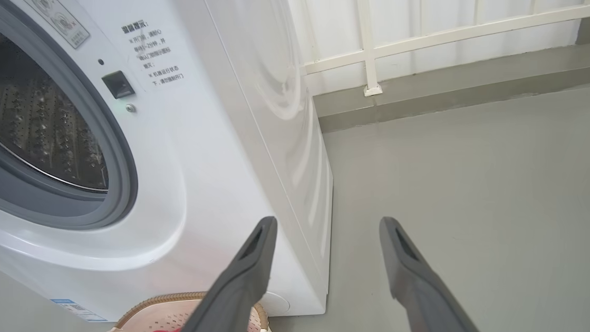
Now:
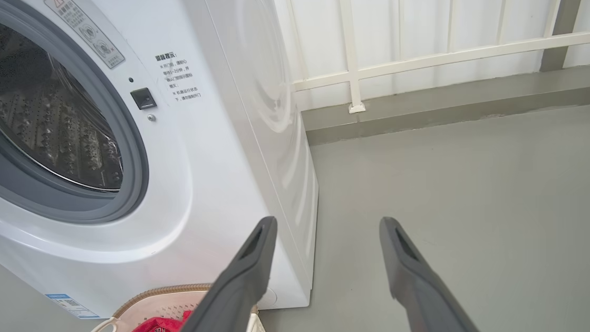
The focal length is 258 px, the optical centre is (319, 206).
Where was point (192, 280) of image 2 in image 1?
[195, 288]
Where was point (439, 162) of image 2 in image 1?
[466, 148]
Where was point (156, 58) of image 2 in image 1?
[124, 29]
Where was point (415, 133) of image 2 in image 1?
[438, 117]
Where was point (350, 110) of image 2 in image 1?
[366, 92]
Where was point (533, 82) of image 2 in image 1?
[569, 56]
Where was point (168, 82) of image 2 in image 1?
[141, 61]
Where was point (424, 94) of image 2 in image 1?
[447, 72]
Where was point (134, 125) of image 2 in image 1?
[112, 118]
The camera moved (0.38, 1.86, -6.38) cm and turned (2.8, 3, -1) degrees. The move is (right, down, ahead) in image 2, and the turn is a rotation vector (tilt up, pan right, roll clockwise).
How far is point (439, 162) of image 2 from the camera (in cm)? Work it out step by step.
Same point in image 1: (466, 148)
Lens distortion: small
With the camera's turn undone = (466, 148) rotated by (-2.8, -3, 1) degrees = (448, 165)
Parallax in x = 448 - 439 = 9 px, too small to triangulate
Depth by eye ≈ 93.2 cm
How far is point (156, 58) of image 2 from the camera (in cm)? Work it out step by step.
Same point in image 1: (124, 29)
Lens distortion: too large to triangulate
Depth by eye ≈ 26.1 cm
